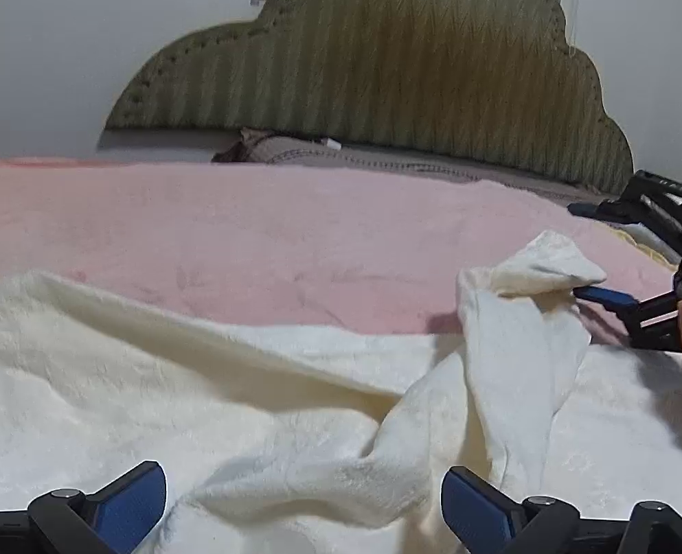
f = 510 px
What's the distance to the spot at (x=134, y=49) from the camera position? 124.0 cm
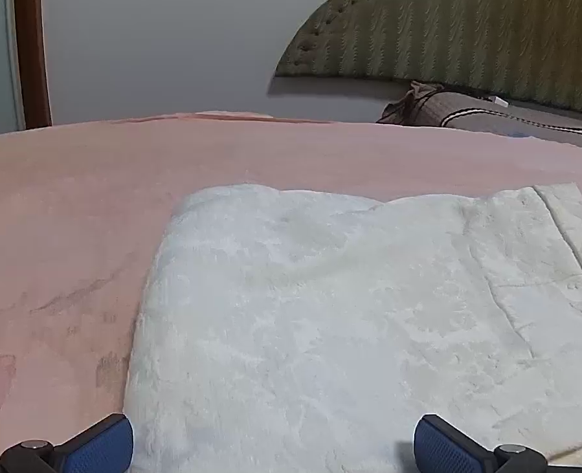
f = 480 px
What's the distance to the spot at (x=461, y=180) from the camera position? 46.9 cm
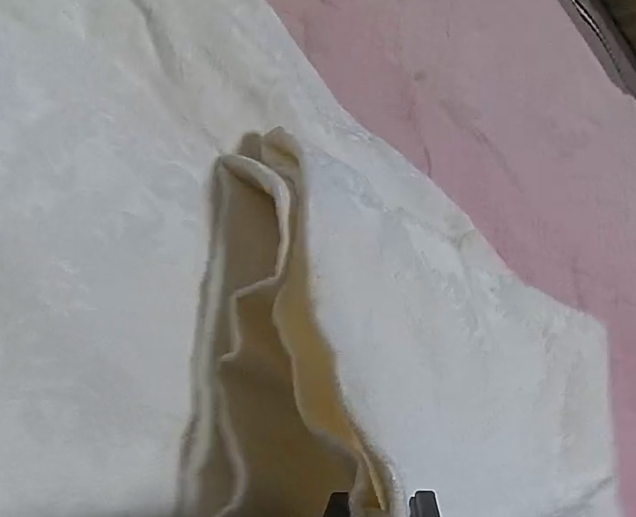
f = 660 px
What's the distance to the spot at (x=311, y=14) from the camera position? 28.6 cm
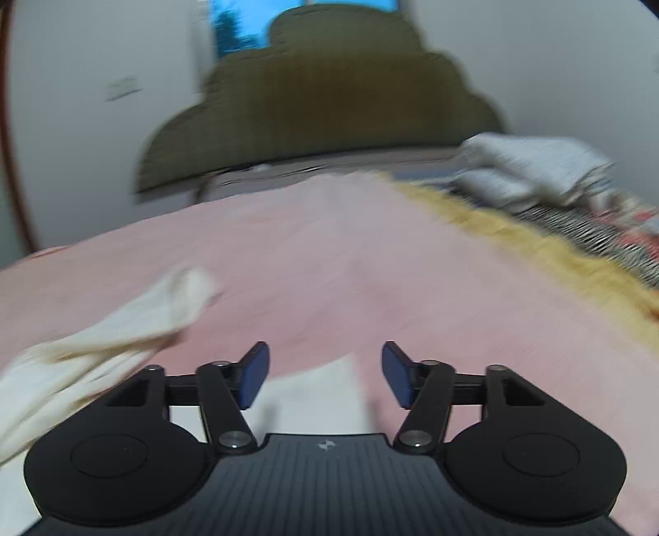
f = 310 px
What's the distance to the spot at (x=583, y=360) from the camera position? 16.9 cm
